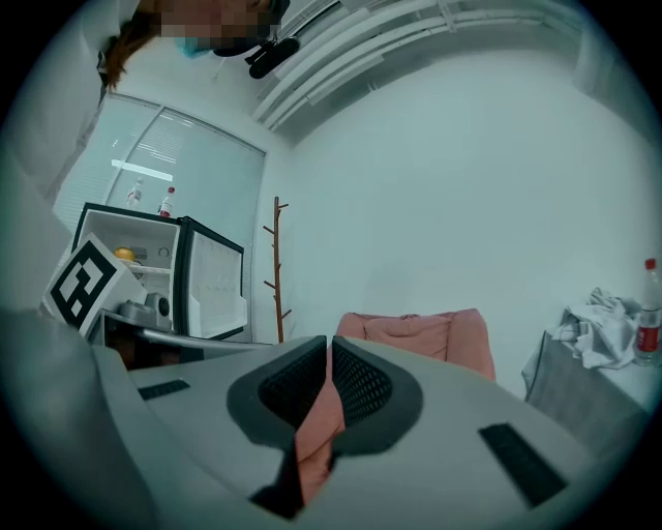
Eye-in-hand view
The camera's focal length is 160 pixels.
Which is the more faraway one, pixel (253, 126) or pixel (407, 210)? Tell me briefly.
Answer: Of pixel (253, 126) and pixel (407, 210), the one sitting further away is pixel (253, 126).
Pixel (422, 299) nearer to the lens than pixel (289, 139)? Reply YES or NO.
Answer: YES
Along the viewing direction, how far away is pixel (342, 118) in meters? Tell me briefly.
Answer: In this image, the depth of pixel (342, 118) is roughly 1.133 metres.
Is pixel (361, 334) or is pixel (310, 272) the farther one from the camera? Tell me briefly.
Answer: Checking pixel (361, 334) against pixel (310, 272), the farther from the camera turns out to be pixel (310, 272).
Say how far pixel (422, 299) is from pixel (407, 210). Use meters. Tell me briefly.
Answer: The distance from pixel (422, 299) to pixel (407, 210) is 0.442 metres.
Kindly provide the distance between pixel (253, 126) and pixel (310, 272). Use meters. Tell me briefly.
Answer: The vector from pixel (253, 126) to pixel (310, 272) has a length of 1.612 metres.
